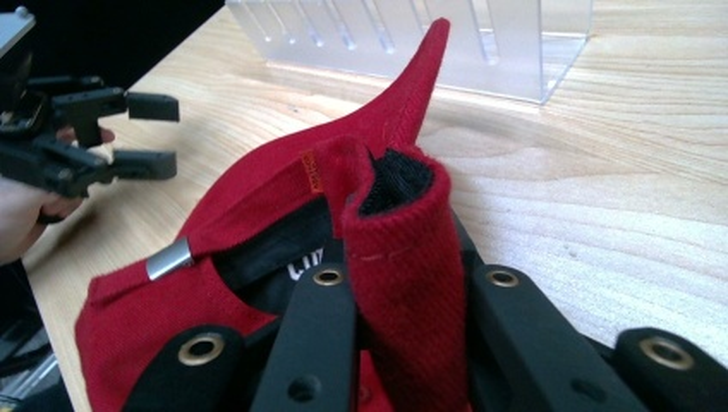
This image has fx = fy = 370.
Seen from the camera, the surface at 643,170 lies at a depth of 0.174 meters.
The surface at 189,275 is at a depth of 0.200 meters.
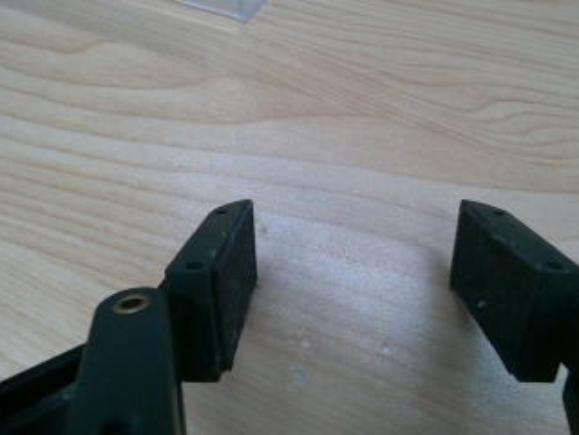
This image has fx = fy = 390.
Seen from the camera, the surface at 232,314 lies at a depth of 0.078 meters.
The surface at 138,125 is at a depth of 0.142 meters.
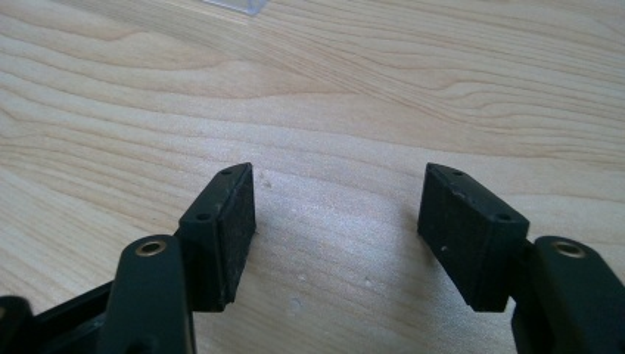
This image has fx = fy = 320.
Seen from the camera, the surface at 487,50 lies at a depth of 0.152 meters.
The surface at 406,92 is at a depth of 0.140 meters.
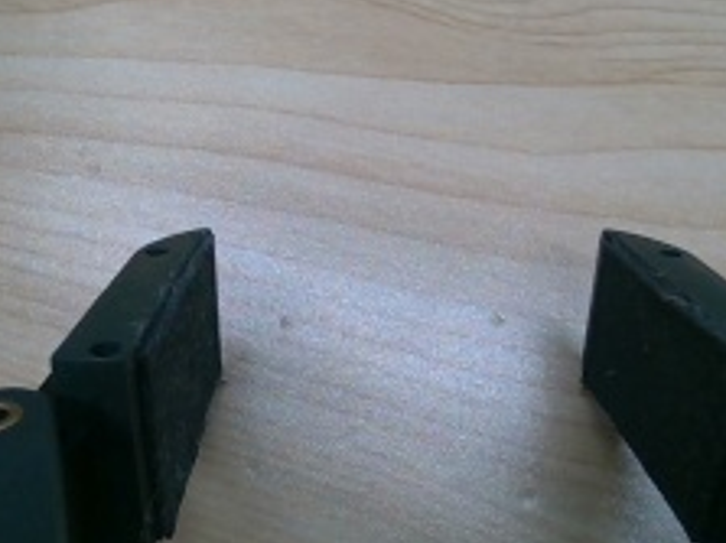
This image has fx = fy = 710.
Seen from the camera, the surface at 131,128 lies at a depth of 0.132 meters.
The surface at 405,382 is at a depth of 0.109 meters.
